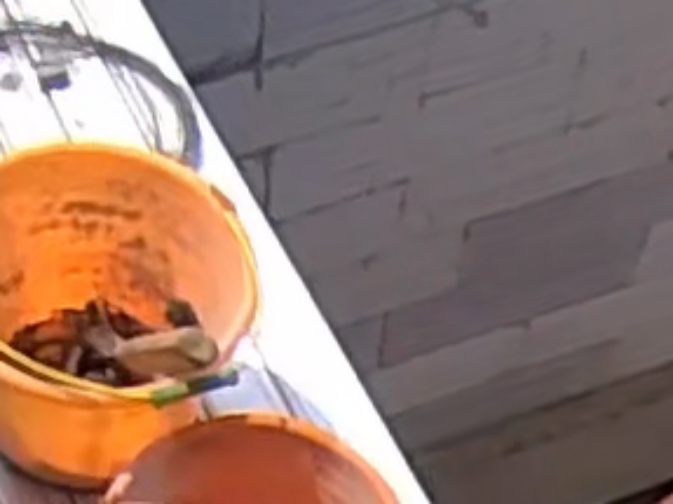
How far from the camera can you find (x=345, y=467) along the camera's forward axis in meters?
1.361

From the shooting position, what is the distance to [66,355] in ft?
5.033

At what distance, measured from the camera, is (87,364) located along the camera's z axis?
4.999 ft

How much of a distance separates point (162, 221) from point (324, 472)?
0.325m

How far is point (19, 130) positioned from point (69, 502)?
0.539 meters

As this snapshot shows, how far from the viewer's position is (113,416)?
1.311m

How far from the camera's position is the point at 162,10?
224.0 cm

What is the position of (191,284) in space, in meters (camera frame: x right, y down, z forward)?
(-0.145, 0.033, 1.573)

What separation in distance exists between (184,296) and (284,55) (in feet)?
3.081

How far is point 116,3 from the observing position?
2168 millimetres

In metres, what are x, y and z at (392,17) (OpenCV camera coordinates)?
(0.083, -0.364, 2.517)

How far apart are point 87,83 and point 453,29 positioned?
904 millimetres

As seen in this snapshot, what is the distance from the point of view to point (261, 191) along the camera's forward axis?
265.0 cm

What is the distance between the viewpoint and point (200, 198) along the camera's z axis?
151.4 cm

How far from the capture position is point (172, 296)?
5.189ft

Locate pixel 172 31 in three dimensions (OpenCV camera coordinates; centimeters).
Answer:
(-23.6, -31.7, 227.6)

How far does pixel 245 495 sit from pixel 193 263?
29.4 cm
